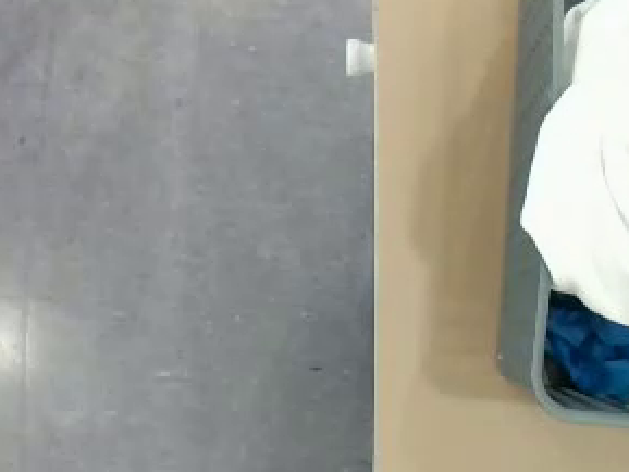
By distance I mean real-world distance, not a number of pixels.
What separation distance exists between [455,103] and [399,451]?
23.2 centimetres

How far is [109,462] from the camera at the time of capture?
1342 millimetres

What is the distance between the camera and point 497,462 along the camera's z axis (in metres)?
0.489

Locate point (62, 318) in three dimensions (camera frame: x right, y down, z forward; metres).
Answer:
(-0.459, 0.145, 1.376)

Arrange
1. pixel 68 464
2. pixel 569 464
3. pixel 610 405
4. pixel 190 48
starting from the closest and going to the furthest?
1. pixel 610 405
2. pixel 569 464
3. pixel 68 464
4. pixel 190 48

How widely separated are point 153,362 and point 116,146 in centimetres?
39.9

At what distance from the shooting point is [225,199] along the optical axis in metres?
1.396

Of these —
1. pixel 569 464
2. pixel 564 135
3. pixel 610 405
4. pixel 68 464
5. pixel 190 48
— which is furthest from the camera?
pixel 190 48

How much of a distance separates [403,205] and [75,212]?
1.020 metres

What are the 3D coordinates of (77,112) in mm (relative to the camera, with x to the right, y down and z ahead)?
(-443, -238, 1424)

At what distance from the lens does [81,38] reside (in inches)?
56.79

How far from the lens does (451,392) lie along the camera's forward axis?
495mm

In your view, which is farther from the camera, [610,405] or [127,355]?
[127,355]

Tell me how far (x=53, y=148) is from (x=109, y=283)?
0.918ft

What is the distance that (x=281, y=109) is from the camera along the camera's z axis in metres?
1.414

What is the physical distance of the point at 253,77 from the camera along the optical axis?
4.670 feet

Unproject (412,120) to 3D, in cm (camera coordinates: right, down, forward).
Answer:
(6.4, -7.7, 51.6)

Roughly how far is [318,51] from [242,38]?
0.470 ft

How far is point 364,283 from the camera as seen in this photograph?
54.05 inches

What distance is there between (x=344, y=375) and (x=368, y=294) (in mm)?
147

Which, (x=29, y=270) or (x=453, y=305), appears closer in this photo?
(x=453, y=305)

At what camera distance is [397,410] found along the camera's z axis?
494 mm

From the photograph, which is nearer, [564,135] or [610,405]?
[564,135]
